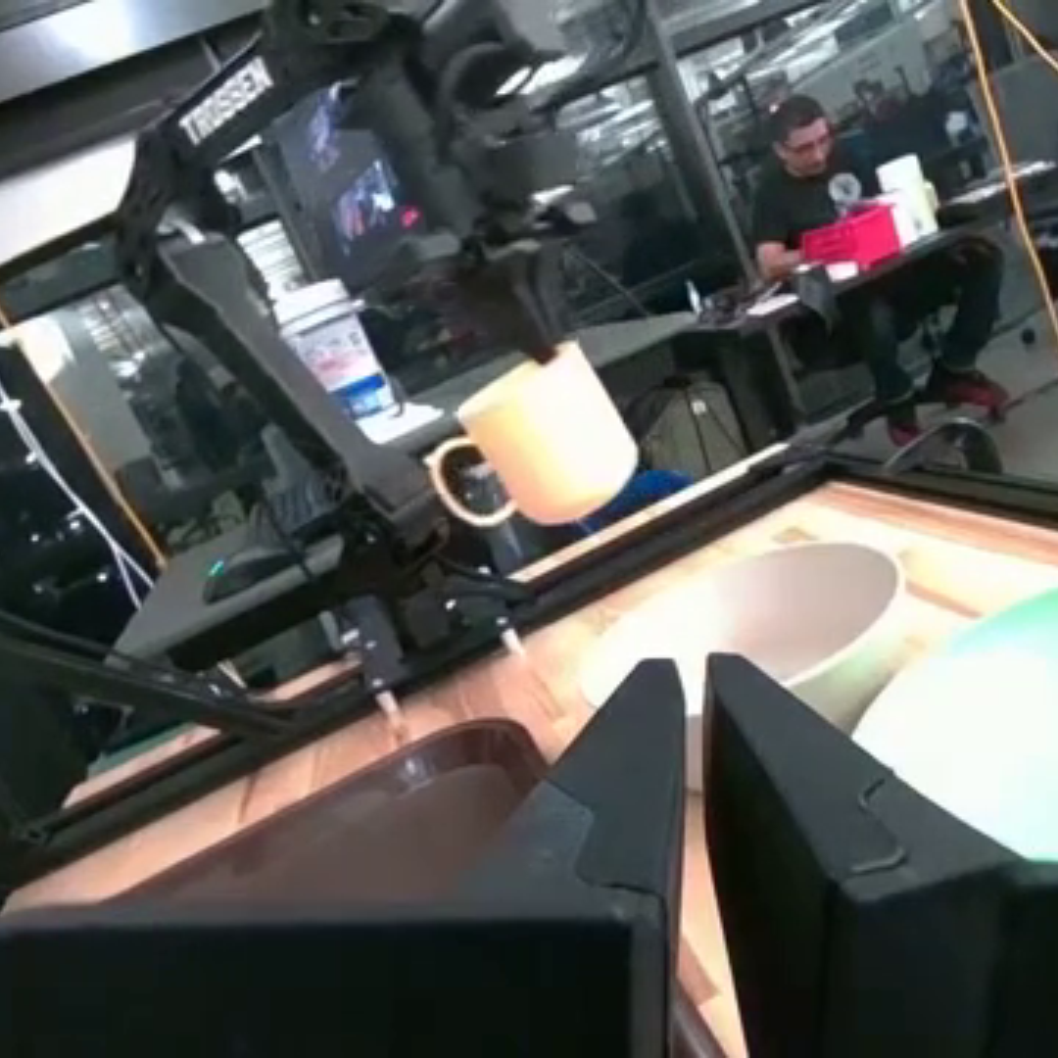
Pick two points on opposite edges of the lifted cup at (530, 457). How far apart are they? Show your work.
Real span ≈ 9.4 cm
Edge pixels: (494, 384), (563, 521)
Span in pixels = sqrt((563 - 494)^2 + (521 - 384)^2) = 153 px
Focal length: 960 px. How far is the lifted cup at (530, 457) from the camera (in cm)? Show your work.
Distance from the camera = focal length * real span / span in pixels = 960 * 9.4 / 153 = 59.0 cm
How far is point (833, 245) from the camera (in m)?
2.529
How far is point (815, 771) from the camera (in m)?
0.074
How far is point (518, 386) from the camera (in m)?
0.585
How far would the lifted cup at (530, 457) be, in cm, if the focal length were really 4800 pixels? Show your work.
Distance from the camera = focal length * real span / span in pixels = 4800 * 9.4 / 153 = 294.9 cm
